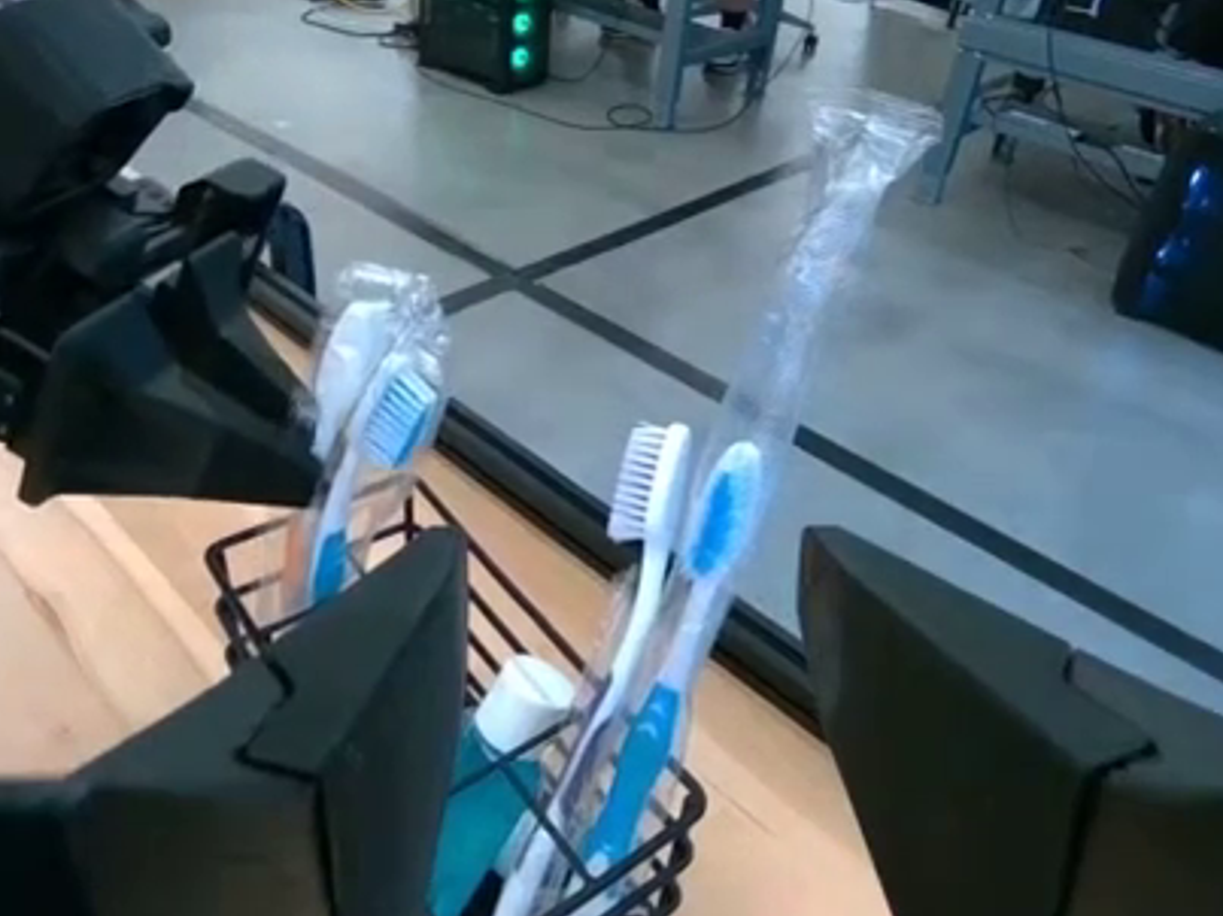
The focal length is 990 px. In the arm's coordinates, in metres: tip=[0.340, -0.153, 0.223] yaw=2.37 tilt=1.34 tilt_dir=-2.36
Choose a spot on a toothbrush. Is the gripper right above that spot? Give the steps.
Toothbrush: at (650, 486)
Where the gripper would land: below the image
Error right in the image ≈ 0.019 m
Error up in the image ≈ 0.111 m
Image right, in the arm's axes = (cos(yaw), sin(yaw)) = (cos(2.37), sin(2.37)) = (-0.717, 0.697)
Image up, in the arm's axes = (-sin(yaw), cos(yaw)) = (-0.697, -0.717)
Move = error right × image right + error up × image up = 0.019 × (-0.717, 0.697) + 0.111 × (-0.697, -0.717) = (-0.091, -0.066) m
New position = tip + move = (0.340, -0.153) + (-0.091, -0.066) = (0.249, -0.219) m
Length of the move = √((-0.091)² + (-0.066)²) = 0.112 m
Lined up (within 0.02 m)? 0.112 ≥ 0.02, so no
